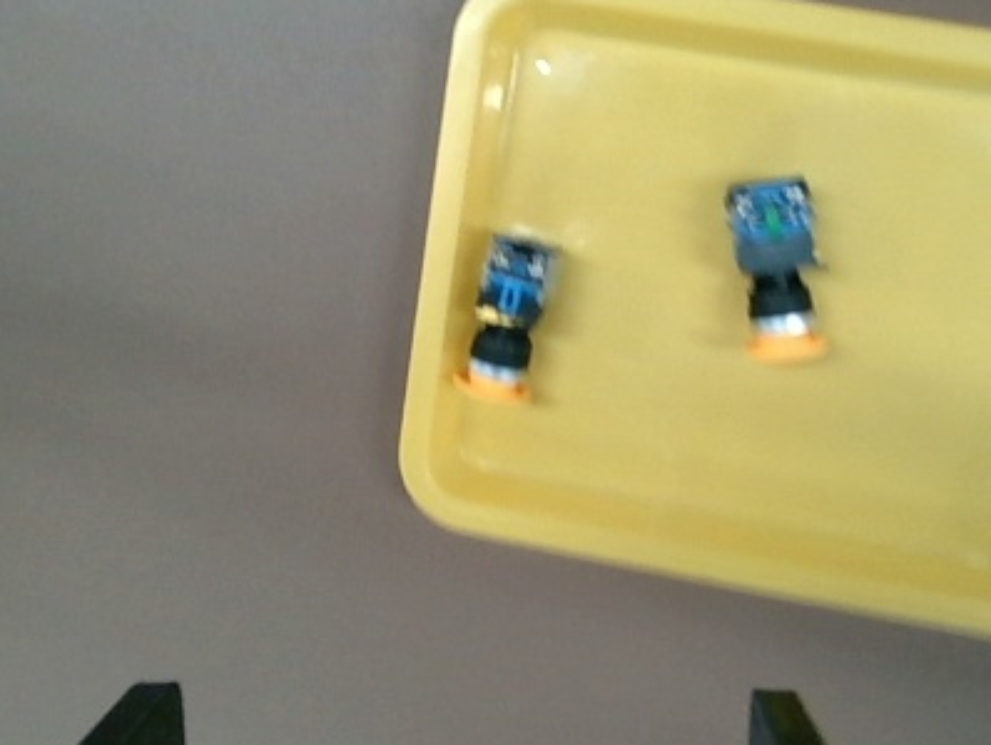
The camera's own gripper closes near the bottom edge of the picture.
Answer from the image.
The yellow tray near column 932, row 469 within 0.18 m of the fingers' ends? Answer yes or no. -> no
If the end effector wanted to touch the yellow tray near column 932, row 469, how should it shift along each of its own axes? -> right by 0.206 m, then down by 0.029 m, then forward by 0.302 m
